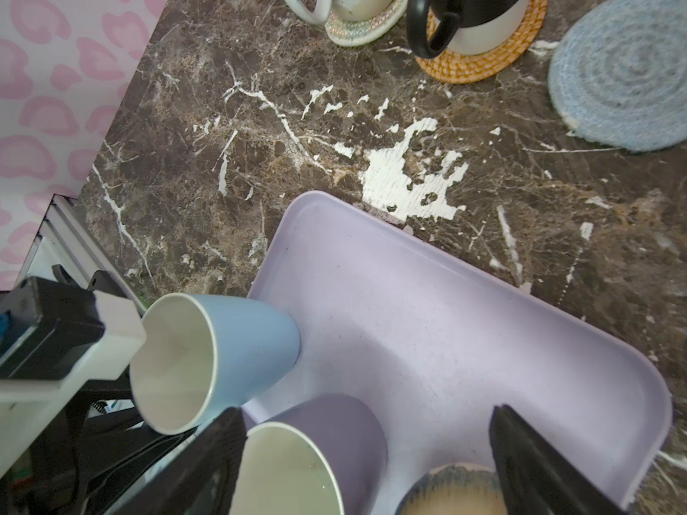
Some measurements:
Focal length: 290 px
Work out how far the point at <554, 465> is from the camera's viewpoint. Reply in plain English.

That's 6.3 centimetres.

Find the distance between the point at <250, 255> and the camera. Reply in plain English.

About 32.3 centimetres.

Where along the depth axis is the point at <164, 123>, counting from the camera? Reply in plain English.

About 42.7 centimetres from the camera.

